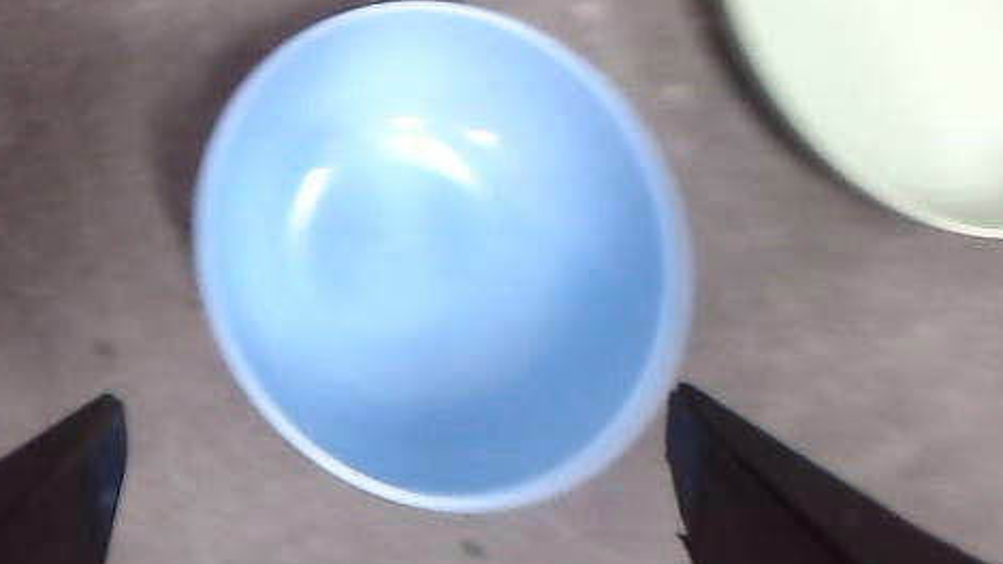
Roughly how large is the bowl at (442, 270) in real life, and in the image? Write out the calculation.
True size ≈ 13.8 cm
Opposite edges: (360, 8), (525, 503)
Size in the image = √((525 - 360)² + (503 - 8)²) = 522 px
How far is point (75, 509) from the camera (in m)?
0.11
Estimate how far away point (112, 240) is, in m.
0.29
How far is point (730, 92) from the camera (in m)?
0.36
